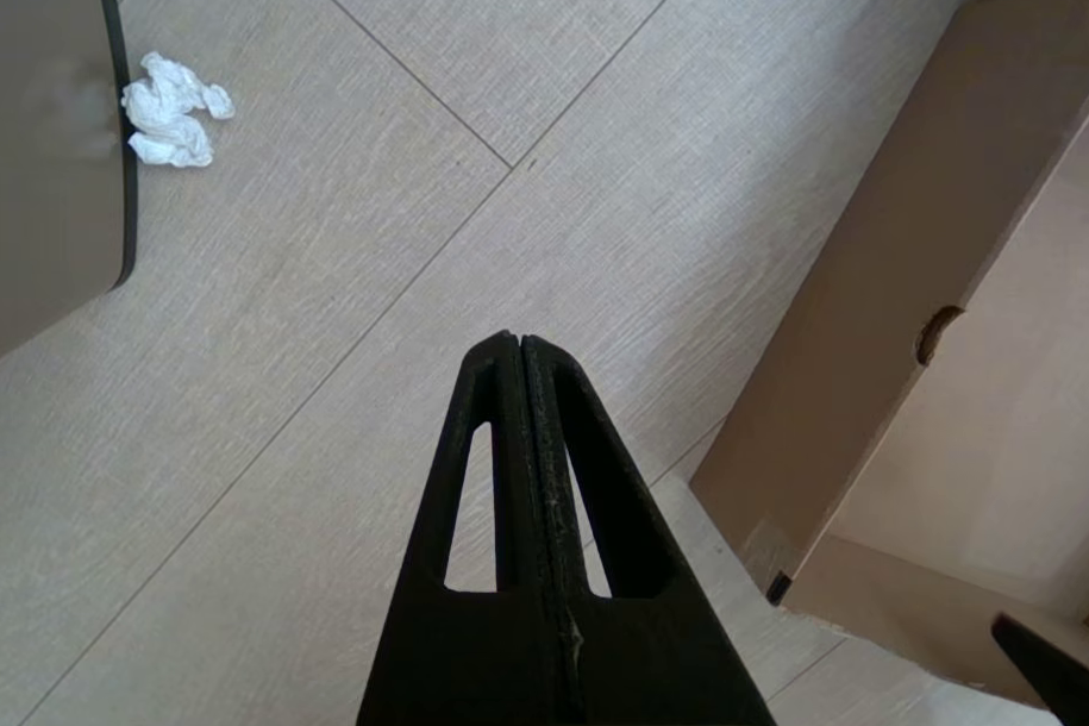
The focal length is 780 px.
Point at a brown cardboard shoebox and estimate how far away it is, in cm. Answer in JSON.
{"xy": [951, 477], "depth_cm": 51.4}
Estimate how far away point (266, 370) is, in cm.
47.3
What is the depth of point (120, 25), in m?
0.403
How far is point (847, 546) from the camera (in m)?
0.517
